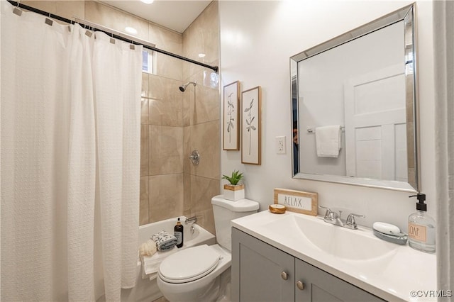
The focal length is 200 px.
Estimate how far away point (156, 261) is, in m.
1.486
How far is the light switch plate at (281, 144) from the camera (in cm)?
127.1
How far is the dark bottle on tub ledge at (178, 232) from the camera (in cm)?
176.6
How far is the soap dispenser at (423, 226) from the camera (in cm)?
71.2
